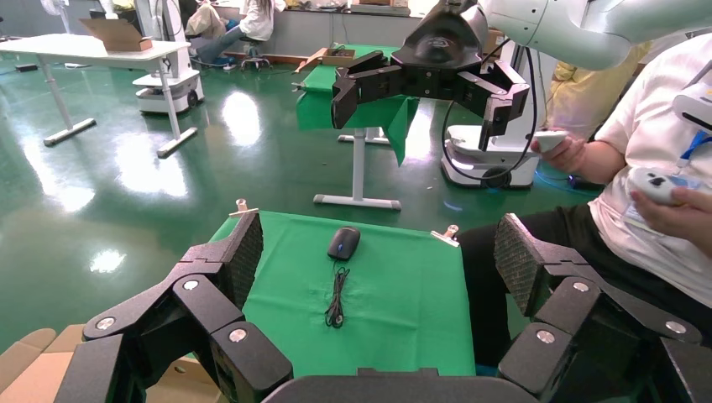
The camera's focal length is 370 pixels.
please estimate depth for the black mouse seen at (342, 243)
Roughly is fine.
833 millimetres.
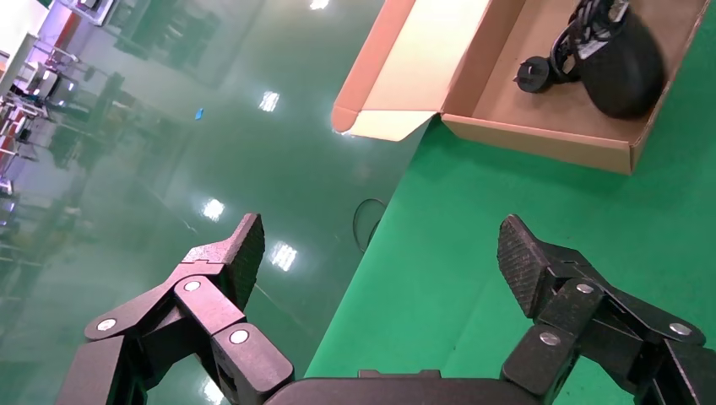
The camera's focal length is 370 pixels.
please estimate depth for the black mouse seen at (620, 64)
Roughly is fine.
293 millimetres.
